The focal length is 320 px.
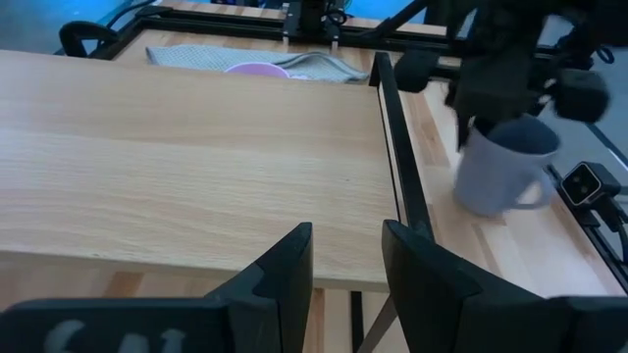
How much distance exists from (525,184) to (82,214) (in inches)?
15.69

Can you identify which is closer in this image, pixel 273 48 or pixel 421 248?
pixel 421 248

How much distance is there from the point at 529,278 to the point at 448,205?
116 mm

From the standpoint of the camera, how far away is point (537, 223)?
15.66 inches

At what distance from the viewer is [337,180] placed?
21.1 centimetres

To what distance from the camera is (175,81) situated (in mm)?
278

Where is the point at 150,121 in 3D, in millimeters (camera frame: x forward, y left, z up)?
(237, 125, 44)

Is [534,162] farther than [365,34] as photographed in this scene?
No

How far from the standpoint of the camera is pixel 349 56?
2.220 feet

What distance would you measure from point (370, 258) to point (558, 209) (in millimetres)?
380

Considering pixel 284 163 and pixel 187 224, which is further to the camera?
pixel 284 163

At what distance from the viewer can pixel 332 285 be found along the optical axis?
165mm

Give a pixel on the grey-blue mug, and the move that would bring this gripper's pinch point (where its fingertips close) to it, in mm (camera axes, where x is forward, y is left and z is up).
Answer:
[500, 164], offset (231, -188, 36)

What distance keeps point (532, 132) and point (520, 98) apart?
132 millimetres

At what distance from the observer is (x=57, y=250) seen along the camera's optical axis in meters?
0.160

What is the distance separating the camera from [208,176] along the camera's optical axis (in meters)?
0.203

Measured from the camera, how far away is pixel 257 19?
0.738 m

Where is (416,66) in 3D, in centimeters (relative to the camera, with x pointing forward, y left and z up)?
(33.2, -10.4, 11.9)
